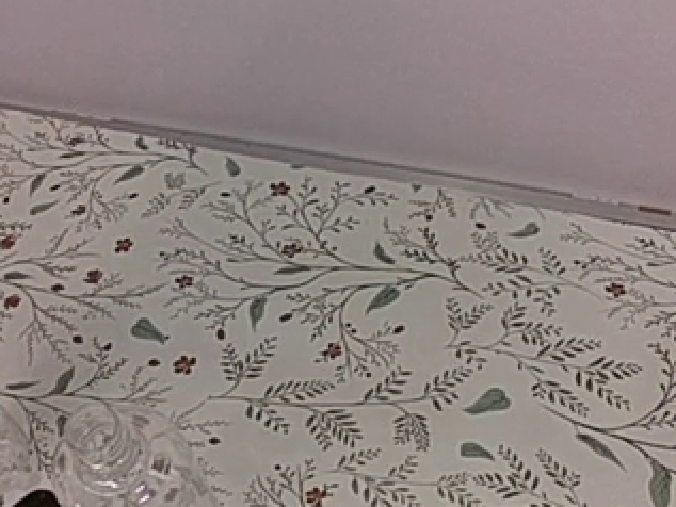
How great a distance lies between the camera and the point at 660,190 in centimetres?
59.0

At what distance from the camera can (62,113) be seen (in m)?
0.769

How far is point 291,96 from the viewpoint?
0.650 metres

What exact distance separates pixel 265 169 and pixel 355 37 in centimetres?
15.2

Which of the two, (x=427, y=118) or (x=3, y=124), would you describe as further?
(x=3, y=124)

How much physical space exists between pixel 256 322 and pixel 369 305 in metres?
0.086

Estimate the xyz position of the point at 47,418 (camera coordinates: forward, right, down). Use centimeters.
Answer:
(49.2, -20.9, 12.3)

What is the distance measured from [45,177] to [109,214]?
0.100 meters

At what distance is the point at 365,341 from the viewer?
524mm

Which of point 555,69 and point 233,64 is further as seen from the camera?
point 233,64

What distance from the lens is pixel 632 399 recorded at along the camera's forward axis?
1.540 feet

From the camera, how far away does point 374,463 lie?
0.458 meters

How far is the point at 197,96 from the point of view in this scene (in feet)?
2.260

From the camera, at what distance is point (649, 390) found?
0.473 metres

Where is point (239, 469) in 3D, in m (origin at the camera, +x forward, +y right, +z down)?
(0.461, -0.064, 0.142)

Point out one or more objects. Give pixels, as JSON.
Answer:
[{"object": "unlabelled clear bottle", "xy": [141, 488]}]

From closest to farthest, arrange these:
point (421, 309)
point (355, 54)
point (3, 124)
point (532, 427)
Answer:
point (532, 427) < point (421, 309) < point (355, 54) < point (3, 124)

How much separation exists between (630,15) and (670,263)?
0.202 meters
